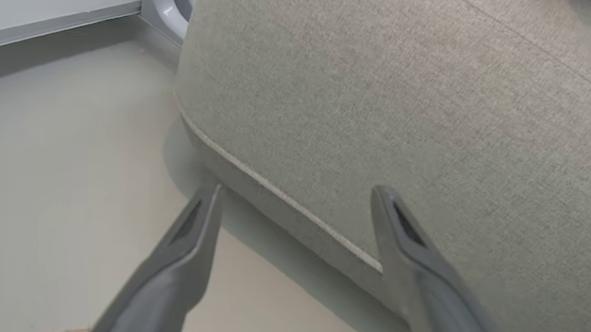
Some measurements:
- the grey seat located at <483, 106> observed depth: 9.6 inches
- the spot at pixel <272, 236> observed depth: 18.1 inches
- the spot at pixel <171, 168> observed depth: 18.4 inches
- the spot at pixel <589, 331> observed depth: 10.7 inches
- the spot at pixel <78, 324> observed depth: 12.4 inches
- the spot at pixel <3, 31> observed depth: 16.3 inches
